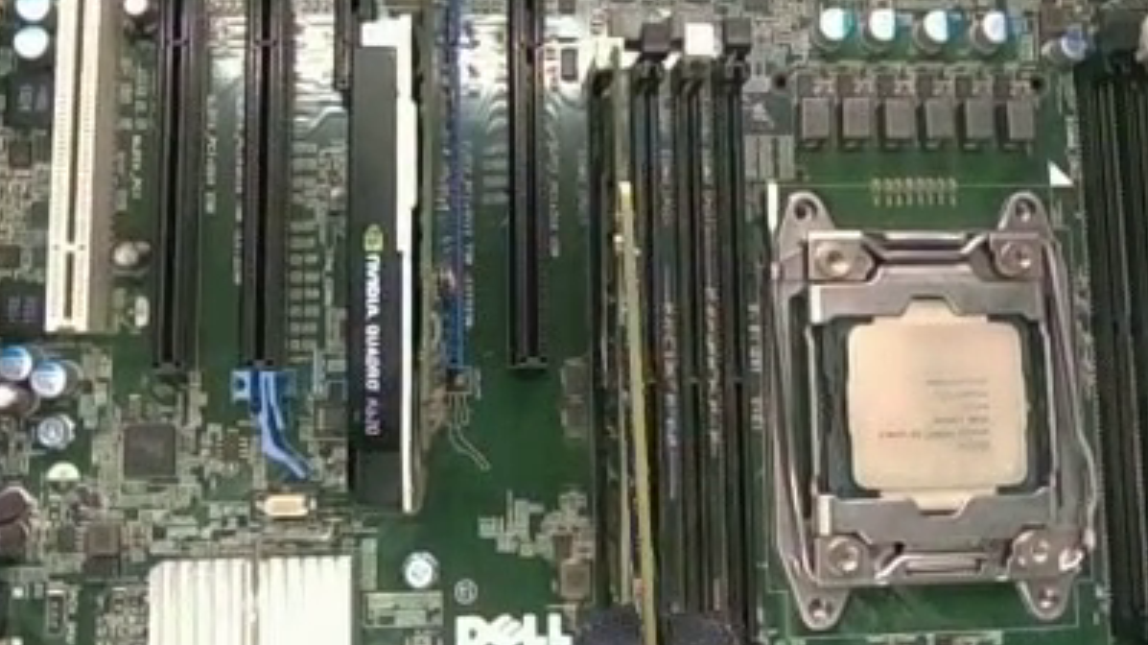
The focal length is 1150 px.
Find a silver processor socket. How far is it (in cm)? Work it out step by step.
Location: (930, 398)
Endpoints: (922, 234), (936, 582)
Span in pixels = sqrt((936 - 922)**2 + (582 - 234)**2) = 348 px
Actual span ~ 8.2 cm
Depth = focal length * actual span / span in pixels = 1150 * 8.2 / 348 = 27.1 cm
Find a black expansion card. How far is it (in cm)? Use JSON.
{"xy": [384, 269], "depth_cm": 20.0}
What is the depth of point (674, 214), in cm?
27.4
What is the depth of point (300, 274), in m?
0.266
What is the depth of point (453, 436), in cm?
26.6
